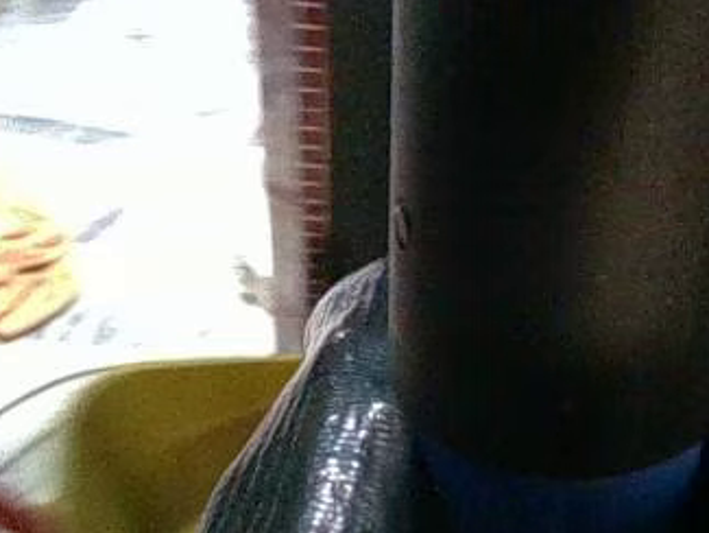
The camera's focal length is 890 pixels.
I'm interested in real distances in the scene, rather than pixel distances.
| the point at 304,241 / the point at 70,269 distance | 25.1 in. |
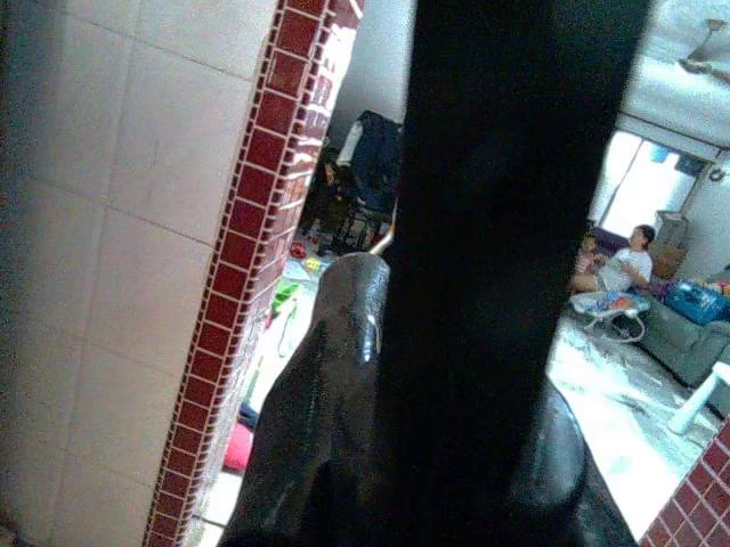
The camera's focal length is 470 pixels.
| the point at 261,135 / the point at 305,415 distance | 23.6 in. |
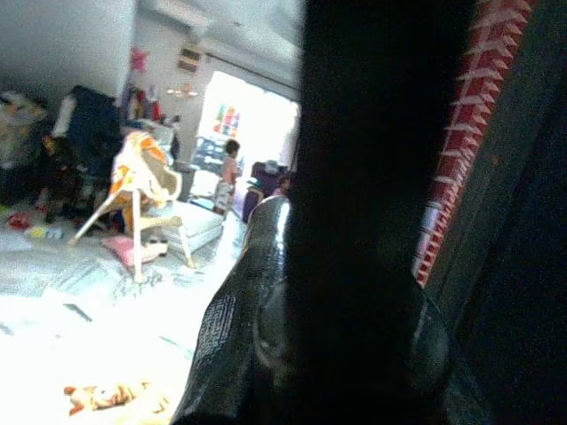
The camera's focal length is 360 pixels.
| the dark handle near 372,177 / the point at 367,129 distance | 0.3 in. |
